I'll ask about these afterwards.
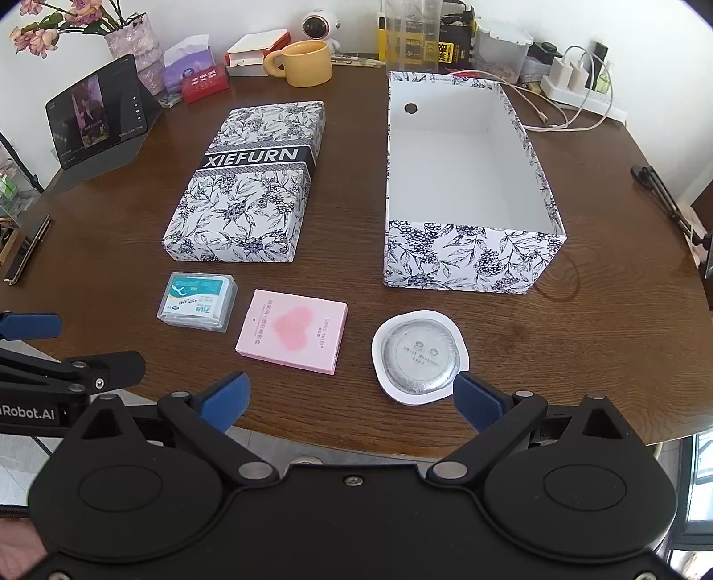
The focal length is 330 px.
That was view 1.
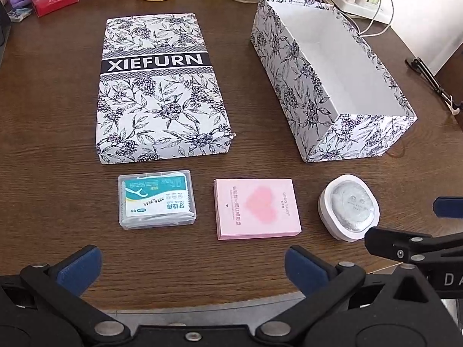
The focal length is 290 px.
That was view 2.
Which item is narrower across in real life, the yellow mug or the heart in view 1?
heart
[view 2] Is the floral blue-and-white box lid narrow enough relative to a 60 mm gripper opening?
no
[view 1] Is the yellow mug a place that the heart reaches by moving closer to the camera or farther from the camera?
farther
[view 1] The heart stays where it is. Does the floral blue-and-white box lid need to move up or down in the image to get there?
down
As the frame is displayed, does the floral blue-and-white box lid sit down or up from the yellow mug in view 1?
down
